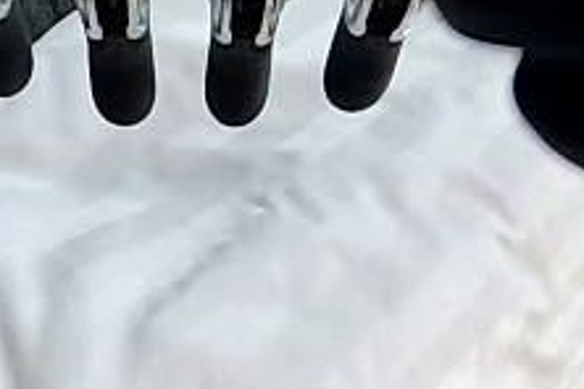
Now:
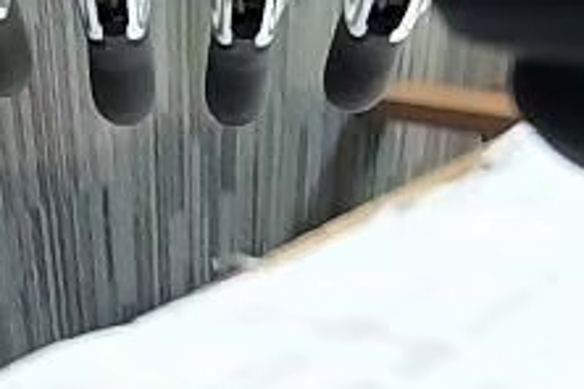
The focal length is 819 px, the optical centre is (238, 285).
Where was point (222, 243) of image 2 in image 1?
out of view
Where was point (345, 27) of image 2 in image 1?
on the gripper
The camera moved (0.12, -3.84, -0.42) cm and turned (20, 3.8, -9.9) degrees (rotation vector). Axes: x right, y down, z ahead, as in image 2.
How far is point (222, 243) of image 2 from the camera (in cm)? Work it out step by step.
Same point in image 1: out of view, so can't triangulate
Depth by eye ≈ 119.6 cm
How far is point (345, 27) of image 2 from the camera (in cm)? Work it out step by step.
Same point in image 1: it moves with the camera, so can't triangulate
Depth by eye ≈ 16.4 cm
